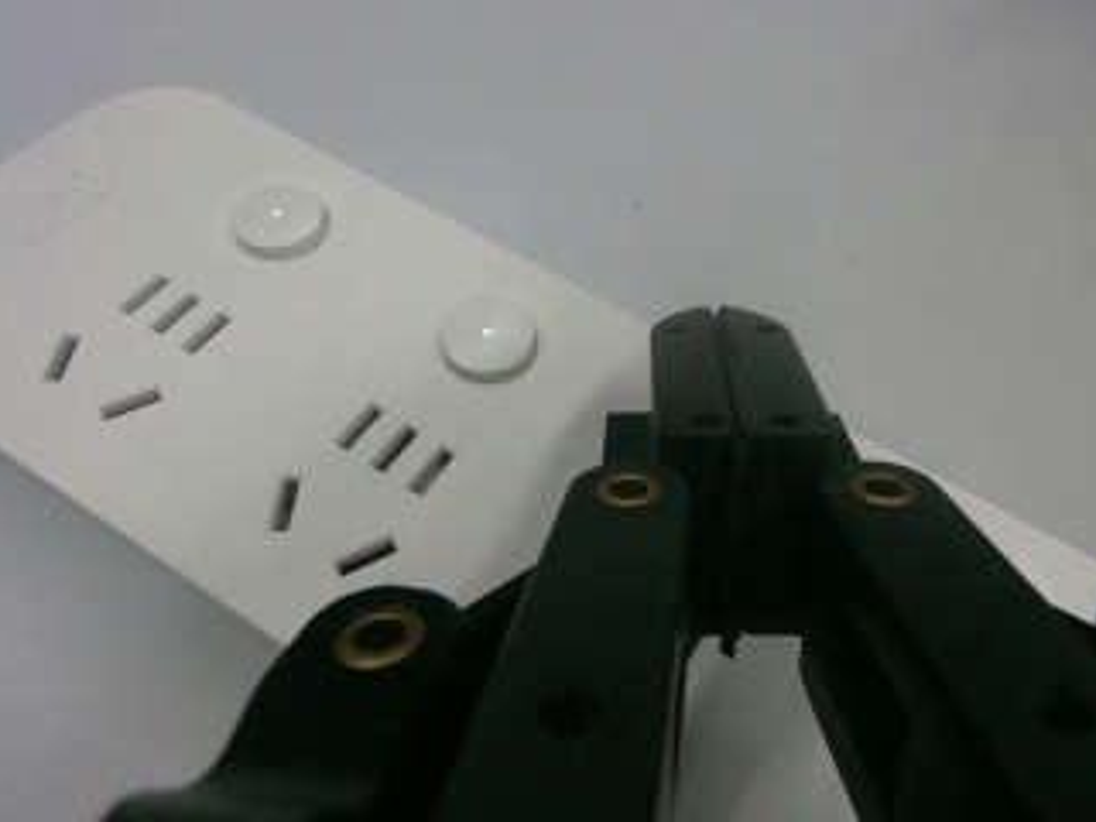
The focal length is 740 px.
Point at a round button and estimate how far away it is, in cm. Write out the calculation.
Location: (488, 337)
Edges: (440, 340), (536, 340)
Apparent span = 536 - 440 = 96 px
Real span ~ 1.4 cm
Distance = focal length * real span / apparent span = 740 * 1.4 / 96 = 10.8 cm
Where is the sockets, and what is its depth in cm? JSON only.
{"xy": [381, 481], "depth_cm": 10.2}
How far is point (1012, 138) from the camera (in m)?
0.20
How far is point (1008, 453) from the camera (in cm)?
14.9
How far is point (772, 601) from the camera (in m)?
0.09
